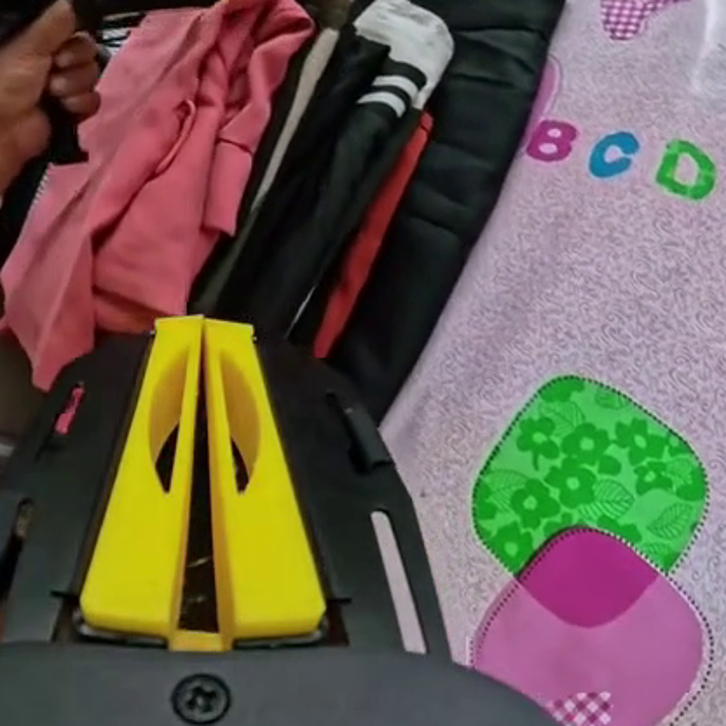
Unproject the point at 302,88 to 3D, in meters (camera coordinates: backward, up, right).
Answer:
(-0.306, 0.188, -0.031)

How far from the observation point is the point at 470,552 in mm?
311

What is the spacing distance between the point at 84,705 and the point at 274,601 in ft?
0.096

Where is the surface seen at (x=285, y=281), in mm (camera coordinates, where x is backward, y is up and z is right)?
(-334, 56, -52)

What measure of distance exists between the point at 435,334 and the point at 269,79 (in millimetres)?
217

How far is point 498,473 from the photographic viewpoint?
12.41 inches

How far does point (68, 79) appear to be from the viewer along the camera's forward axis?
212 millimetres

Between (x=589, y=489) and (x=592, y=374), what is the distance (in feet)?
0.218

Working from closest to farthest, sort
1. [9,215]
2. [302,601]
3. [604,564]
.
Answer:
[302,601] < [604,564] < [9,215]

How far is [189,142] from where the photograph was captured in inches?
11.15

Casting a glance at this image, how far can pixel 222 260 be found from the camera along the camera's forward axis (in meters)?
0.323

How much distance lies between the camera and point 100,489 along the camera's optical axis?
6.8 centimetres

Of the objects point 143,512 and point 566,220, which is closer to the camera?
point 143,512

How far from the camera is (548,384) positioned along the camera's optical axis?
31.1cm

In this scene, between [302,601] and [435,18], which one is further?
[435,18]

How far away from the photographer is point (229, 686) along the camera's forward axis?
1.84 inches

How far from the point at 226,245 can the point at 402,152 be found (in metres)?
0.154

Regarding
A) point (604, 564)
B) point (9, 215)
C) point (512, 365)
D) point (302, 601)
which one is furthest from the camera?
point (9, 215)

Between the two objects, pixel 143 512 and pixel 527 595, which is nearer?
pixel 143 512

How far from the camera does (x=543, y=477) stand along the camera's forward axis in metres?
0.302

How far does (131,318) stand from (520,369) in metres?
0.261

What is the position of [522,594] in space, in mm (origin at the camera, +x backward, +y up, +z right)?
(-286, -137, 104)

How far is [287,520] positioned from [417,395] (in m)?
0.297
